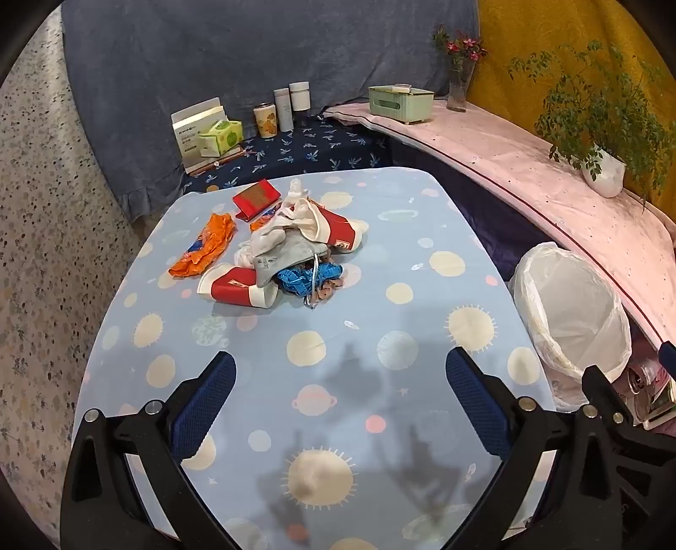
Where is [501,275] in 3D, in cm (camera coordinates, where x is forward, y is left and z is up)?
(71.2, -51.6, -0.2)

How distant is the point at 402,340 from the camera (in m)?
0.279

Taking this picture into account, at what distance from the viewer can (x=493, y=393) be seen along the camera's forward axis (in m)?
0.071

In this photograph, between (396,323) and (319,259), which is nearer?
(396,323)

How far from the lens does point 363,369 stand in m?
0.261

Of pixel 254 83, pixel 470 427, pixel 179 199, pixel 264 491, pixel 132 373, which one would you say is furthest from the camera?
pixel 254 83

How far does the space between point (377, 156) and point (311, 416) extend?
2.838 ft

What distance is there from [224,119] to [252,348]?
89.3 cm

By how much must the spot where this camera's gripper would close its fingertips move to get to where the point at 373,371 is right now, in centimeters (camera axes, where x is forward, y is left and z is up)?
(12.7, -3.7, -6.7)

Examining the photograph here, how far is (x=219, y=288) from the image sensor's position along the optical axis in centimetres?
28.8

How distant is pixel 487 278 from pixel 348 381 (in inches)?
9.40

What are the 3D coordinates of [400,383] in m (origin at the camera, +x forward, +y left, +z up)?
(0.246, -0.063, -0.112)

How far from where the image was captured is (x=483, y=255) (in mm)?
358

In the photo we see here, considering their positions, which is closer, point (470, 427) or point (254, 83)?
point (470, 427)

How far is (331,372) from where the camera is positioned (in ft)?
0.856

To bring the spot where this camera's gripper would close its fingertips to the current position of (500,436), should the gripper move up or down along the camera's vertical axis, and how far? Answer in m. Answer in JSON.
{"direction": "down", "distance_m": 0.017}

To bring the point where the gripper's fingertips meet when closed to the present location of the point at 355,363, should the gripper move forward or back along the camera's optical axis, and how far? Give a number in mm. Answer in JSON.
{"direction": "forward", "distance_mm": 135}

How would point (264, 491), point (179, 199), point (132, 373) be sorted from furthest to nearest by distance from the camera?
1. point (179, 199)
2. point (132, 373)
3. point (264, 491)

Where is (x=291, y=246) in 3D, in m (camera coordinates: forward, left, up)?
(0.317, 0.059, 0.034)

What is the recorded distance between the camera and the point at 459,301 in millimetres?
307

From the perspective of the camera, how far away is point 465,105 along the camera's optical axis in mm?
920

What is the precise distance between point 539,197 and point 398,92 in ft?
1.686

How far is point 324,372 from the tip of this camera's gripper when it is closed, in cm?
14.9

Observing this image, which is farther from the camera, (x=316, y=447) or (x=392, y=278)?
(x=392, y=278)

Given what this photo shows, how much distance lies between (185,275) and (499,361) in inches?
18.16

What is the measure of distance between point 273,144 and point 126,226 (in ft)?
1.996

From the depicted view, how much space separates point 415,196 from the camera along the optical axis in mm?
476
